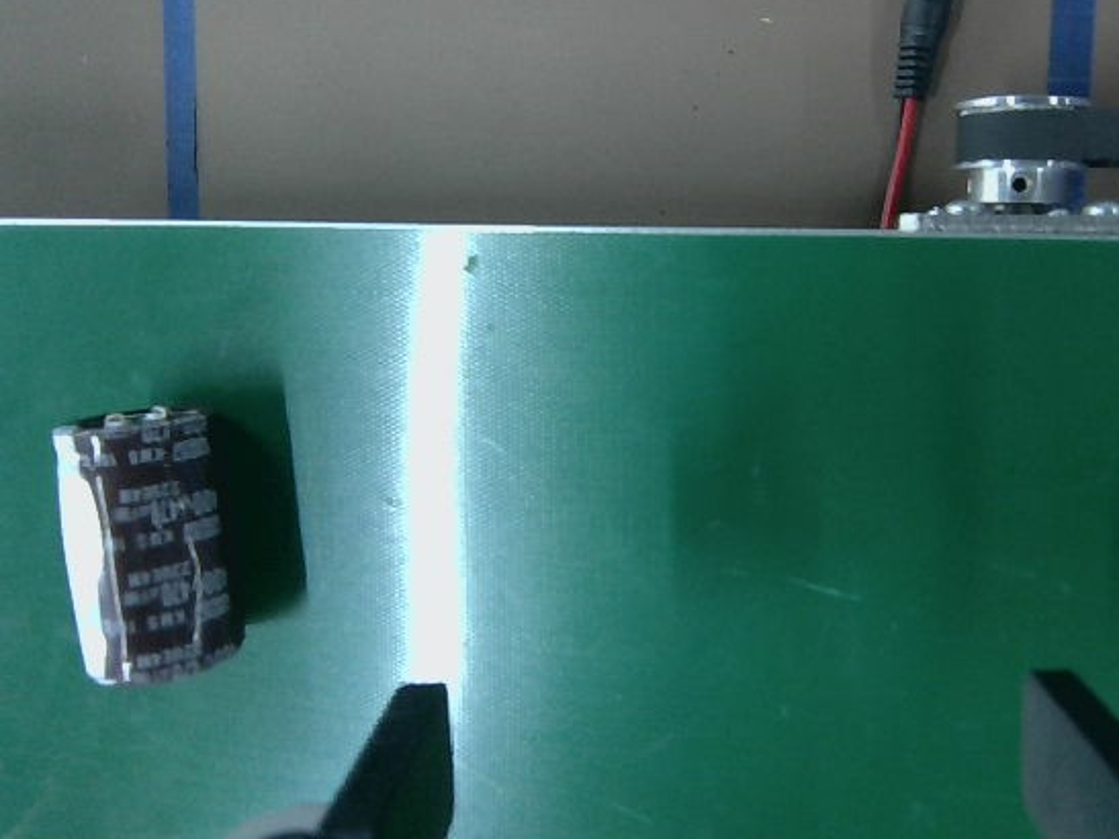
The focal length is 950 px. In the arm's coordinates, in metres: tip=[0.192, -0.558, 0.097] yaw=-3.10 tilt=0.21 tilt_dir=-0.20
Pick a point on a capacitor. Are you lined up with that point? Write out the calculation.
Capacitor: pixel (156, 614)
Going straight down, the gripper lands at: (750, 635)
Offset right in the image ≈ -0.120 m
Offset up in the image ≈ 0.005 m
Image right, in the arm's axes = (cos(yaw), sin(yaw)) = (cos(-3.10), sin(-3.10)) = (-0.999, -0.042)
Image up, in the arm's axes = (-sin(yaw), cos(yaw)) = (0.042, -0.999)
Move = offset right × image right + offset up × image up = -0.120 × (-0.999, -0.042) + 0.005 × (0.042, -0.999) = (0.120, 0.000) m
New position = tip + move = (0.192, -0.558) + (0.120, 0.000) = (0.312, -0.558) m
Distance to move = √(0.120² + 0.000²) = 0.120 m
Lined up (within 0.02 m)? 0.120 ≥ 0.02, so no
